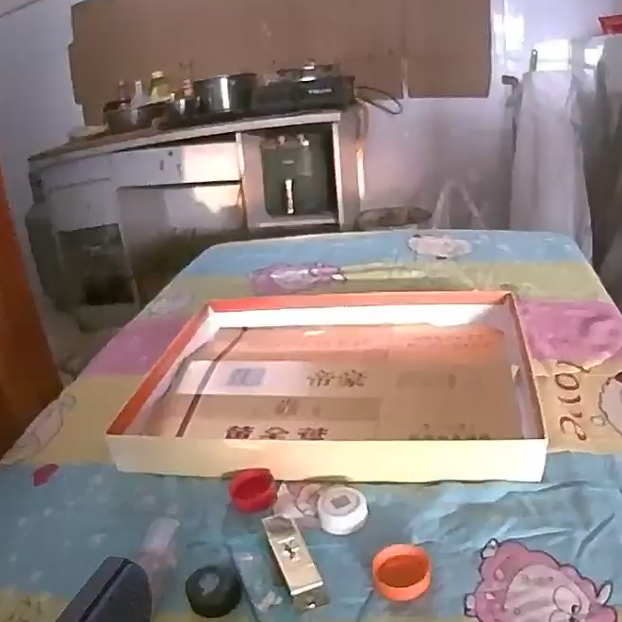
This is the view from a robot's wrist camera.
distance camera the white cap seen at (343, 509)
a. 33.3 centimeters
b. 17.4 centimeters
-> a. 33.3 centimeters
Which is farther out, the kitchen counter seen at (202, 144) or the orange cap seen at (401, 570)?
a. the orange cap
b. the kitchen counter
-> b. the kitchen counter
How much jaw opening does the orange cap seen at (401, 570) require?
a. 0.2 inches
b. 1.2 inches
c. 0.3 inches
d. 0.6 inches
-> b. 1.2 inches
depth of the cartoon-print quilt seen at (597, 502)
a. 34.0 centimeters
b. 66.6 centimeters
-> a. 34.0 centimeters
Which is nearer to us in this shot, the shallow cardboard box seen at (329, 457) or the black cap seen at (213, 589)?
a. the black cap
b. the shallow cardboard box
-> a. the black cap
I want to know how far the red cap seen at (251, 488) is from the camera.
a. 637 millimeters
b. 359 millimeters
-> b. 359 millimeters
